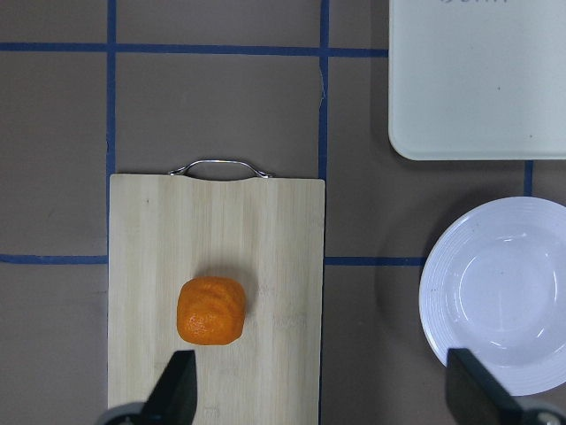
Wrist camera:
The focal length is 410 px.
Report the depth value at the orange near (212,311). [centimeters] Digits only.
40.1

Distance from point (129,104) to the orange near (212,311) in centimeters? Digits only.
25.3

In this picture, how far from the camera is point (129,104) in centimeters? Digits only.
46.9

